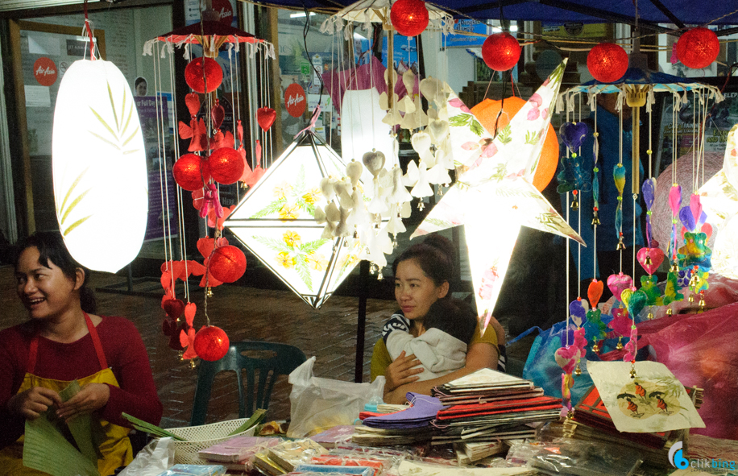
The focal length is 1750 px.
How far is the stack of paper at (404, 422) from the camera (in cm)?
388.7
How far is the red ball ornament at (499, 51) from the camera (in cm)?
357.0
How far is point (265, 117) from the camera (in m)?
3.932
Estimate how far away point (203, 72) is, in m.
3.816
